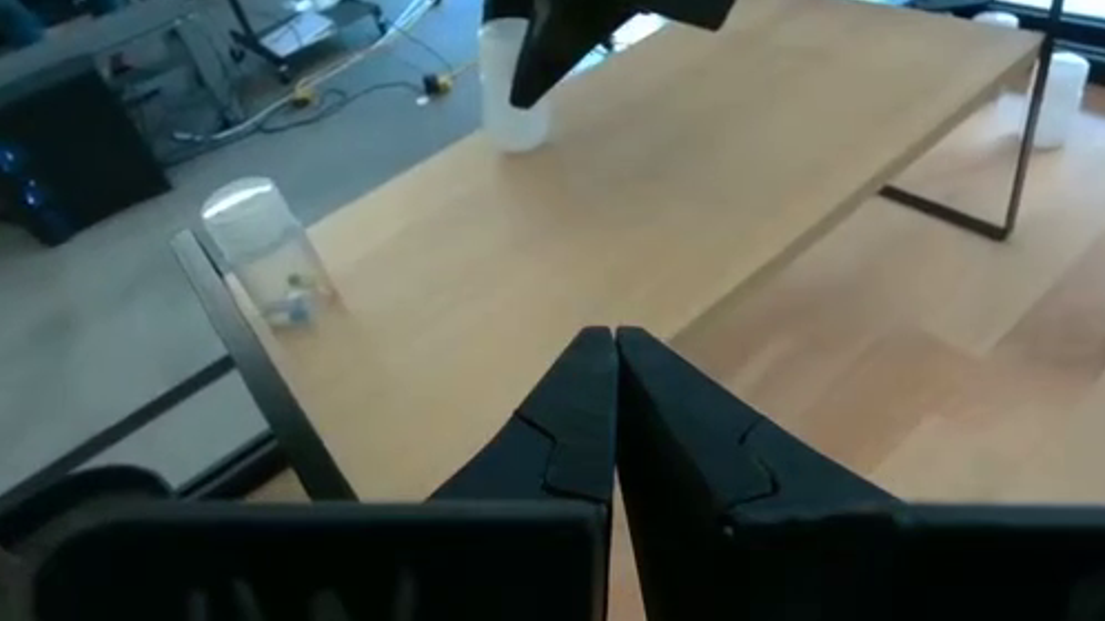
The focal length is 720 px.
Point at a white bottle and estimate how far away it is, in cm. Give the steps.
Location: (515, 127)
Endpoints: (511, 18), (517, 151)
Size in the image = sqrt((517 - 511)**2 + (151 - 18)**2) = 133 px
Physical size ~ 7.0 cm
Depth = focal length * physical size / size in the image = 720 * 7.0 / 133 = 37.9 cm
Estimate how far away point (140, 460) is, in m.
1.633
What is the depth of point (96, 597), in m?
0.036
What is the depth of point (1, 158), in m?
2.466
